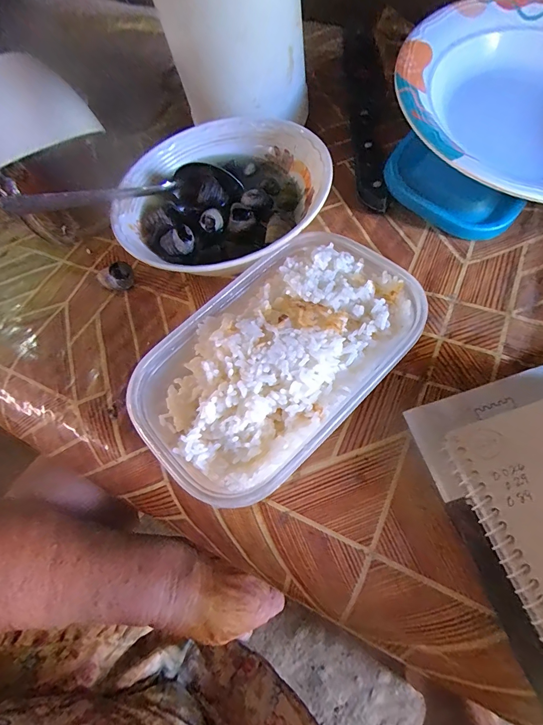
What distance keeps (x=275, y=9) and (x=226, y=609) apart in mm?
443

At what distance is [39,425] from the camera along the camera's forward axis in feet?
0.892

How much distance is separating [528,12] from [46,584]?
575 millimetres

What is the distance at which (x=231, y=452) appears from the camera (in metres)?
0.190

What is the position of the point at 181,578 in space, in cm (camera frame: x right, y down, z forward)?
(-6.4, 15.2, 25.1)

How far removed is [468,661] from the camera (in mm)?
174

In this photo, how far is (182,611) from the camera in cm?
24.7

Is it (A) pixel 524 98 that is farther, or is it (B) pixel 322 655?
(B) pixel 322 655

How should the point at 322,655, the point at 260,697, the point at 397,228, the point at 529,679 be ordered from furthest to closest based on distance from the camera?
the point at 322,655, the point at 260,697, the point at 397,228, the point at 529,679

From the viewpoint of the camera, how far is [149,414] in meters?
0.204

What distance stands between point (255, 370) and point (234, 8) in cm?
25.1

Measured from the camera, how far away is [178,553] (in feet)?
0.857

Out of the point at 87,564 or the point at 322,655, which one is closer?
the point at 87,564

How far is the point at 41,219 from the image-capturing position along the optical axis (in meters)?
0.276

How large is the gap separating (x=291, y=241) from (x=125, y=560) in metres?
0.246

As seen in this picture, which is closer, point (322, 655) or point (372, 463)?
point (372, 463)

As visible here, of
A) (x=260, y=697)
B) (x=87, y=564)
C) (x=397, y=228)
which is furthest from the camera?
(x=260, y=697)

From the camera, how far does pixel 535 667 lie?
0.530 ft

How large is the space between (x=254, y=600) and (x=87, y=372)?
223 mm

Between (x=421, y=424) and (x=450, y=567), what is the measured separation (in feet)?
0.240

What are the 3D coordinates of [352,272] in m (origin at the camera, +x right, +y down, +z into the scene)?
(0.051, -0.057, 0.224)

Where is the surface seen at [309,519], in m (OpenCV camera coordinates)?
(0.021, 0.089, 0.202)

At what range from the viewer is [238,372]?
19.6 cm
